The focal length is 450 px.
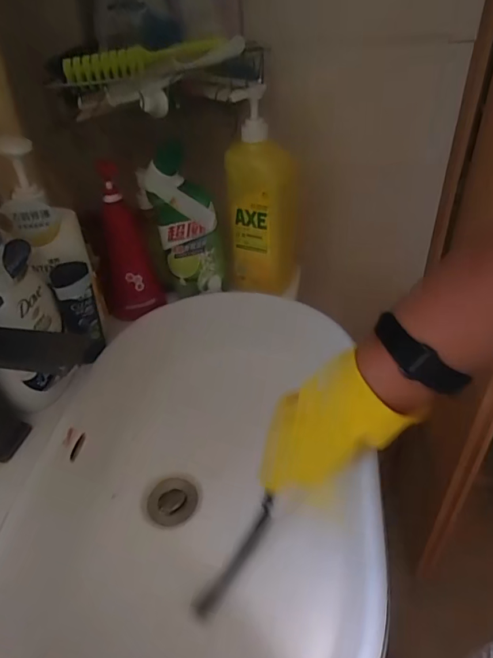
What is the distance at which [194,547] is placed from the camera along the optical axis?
0.502 metres

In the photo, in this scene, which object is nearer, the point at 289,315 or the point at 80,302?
the point at 80,302

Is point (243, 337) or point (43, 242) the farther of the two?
point (243, 337)

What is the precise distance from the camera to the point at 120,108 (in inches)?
19.82

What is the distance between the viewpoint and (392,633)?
1.051 metres

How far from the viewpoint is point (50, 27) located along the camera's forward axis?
0.597 metres

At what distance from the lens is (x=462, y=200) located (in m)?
1.084

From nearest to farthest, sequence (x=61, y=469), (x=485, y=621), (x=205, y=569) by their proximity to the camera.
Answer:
(x=205, y=569) → (x=61, y=469) → (x=485, y=621)

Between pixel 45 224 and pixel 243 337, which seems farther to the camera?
pixel 243 337

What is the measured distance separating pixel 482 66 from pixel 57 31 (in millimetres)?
701

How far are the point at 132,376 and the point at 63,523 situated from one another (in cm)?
18.8

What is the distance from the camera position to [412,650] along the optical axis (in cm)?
103.8

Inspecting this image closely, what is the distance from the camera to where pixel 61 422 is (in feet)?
1.783

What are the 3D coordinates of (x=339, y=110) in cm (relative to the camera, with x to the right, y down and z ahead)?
(18.7, -44.0, 91.0)

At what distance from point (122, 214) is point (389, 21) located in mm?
431

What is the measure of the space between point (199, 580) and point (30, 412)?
269 millimetres

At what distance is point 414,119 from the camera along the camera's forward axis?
1066 mm

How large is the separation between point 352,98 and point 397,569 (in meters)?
1.063

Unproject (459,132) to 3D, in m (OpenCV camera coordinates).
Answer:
(0.472, -0.436, 1.002)

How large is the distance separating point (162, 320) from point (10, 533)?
0.304 metres

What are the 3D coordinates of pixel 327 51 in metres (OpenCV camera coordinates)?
(0.124, -0.423, 0.688)

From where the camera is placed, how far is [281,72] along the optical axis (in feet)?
2.630

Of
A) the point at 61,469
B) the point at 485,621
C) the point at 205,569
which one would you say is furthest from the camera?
the point at 485,621
